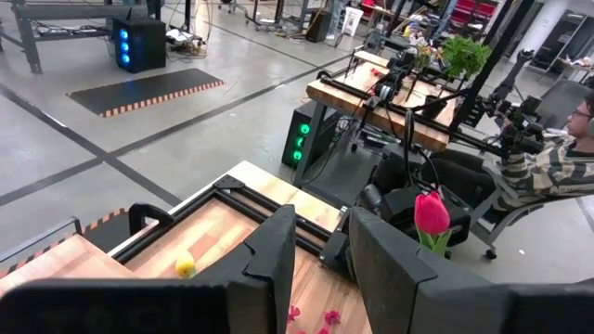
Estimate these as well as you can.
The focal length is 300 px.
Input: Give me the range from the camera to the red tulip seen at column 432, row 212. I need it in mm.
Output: I'd estimate 320mm.
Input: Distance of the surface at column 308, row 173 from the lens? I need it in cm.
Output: It's about 198cm away.
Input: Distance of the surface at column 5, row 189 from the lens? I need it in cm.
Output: Estimated at 166cm.
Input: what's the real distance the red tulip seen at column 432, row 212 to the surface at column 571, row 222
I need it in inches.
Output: The distance is about 132in.
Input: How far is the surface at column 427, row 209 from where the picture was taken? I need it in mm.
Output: Roughly 321mm from the viewpoint.
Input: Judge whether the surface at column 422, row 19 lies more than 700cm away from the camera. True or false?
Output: false
